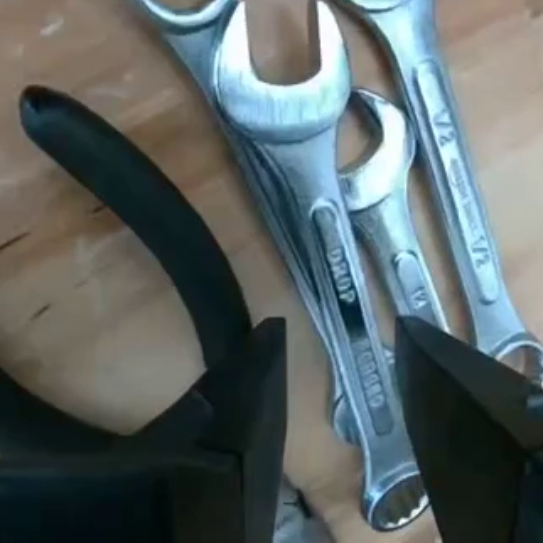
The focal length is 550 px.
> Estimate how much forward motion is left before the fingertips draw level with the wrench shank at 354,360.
approximately 0.009 m
